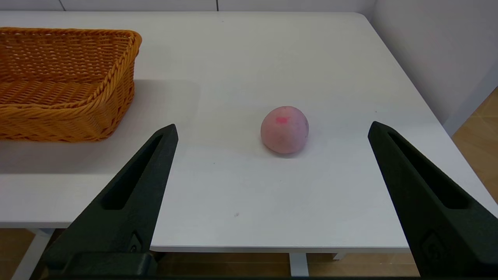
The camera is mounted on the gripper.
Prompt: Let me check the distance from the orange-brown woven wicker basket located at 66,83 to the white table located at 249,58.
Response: 30.5 cm

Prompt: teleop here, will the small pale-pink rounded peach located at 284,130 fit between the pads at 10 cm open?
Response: yes

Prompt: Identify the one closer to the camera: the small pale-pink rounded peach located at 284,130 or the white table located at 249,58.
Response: the small pale-pink rounded peach

